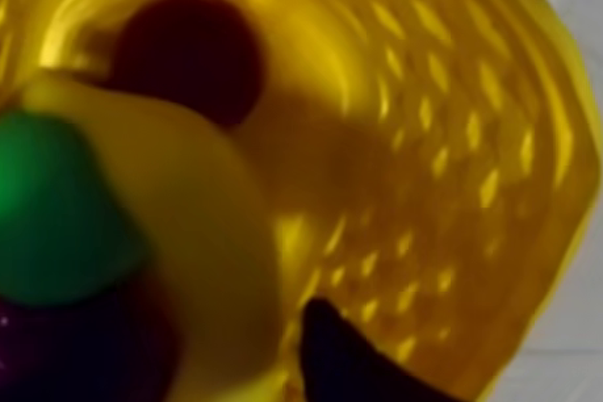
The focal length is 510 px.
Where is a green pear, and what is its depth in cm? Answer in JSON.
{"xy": [34, 212], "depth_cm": 12.2}
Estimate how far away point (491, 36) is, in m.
0.105
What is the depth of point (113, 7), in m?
0.149
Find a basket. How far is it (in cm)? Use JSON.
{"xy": [460, 153], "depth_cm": 14.6}
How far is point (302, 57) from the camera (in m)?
0.171
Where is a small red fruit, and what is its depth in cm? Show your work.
Pixel: (192, 53)
Endpoints: (123, 30), (263, 77)
Span in pixels = √((263 − 123)² + (77 − 30)²) = 148 px
Real span ≈ 4.9 cm
Distance from the camera = focal length × real span / span in pixels = 510 × 4.9 / 148 = 16.9 cm
